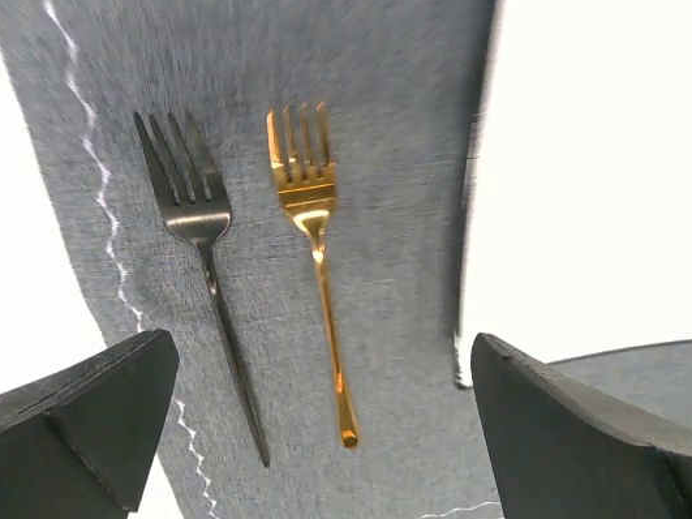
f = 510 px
The distance between the lens and pixel <155, 16> is 6 inches.
The distance between the lens and the black fork seen at <207, 266> is 8 inches.
The distance of pixel <482, 132> from the black fork seen at <207, 266> is about 5 inches.
Seen from the camera, pixel <362, 94> lies at a depth of 7 inches.
